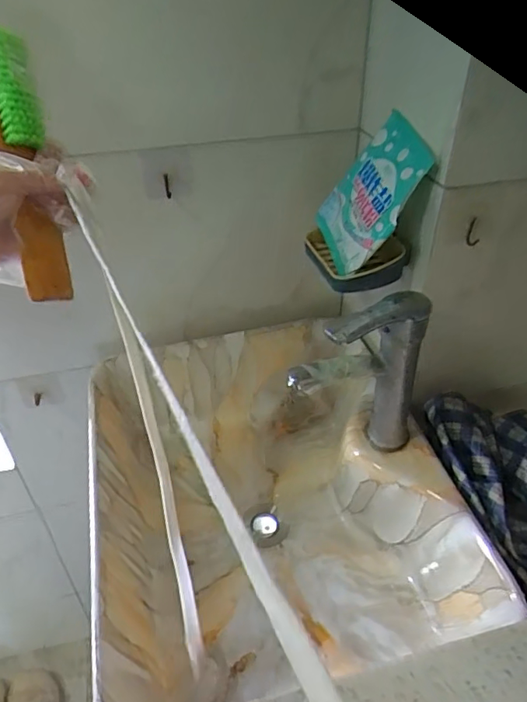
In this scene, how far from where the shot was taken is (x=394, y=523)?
1.925 feet

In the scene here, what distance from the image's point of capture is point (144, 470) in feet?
2.364

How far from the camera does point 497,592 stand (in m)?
0.479

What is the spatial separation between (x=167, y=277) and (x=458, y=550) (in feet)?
1.578

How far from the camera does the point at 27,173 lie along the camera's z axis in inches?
15.36

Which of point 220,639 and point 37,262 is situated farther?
point 220,639

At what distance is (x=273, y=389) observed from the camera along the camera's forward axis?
0.788m

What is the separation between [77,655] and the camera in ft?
3.944

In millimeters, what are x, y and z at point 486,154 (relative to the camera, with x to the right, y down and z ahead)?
(208, -184, 501)

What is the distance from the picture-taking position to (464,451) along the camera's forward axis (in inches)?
22.64

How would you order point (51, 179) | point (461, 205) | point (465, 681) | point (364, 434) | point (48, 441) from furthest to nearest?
point (48, 441) > point (364, 434) > point (461, 205) > point (51, 179) > point (465, 681)

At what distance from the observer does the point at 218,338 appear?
2.504ft

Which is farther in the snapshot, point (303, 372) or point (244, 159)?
point (244, 159)

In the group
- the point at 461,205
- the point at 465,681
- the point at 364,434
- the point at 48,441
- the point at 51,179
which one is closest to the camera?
the point at 465,681

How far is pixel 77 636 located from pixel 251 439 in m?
0.793

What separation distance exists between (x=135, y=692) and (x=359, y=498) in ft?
0.974

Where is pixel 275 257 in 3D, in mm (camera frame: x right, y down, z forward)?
(17, -131, 748)

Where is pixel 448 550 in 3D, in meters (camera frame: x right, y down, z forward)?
(0.186, 0.202, 0.540)

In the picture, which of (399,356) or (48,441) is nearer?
(399,356)

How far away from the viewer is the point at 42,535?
0.988m

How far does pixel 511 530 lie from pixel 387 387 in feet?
0.605

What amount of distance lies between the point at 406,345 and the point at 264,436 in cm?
32.1

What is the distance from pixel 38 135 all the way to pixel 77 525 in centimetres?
77.2
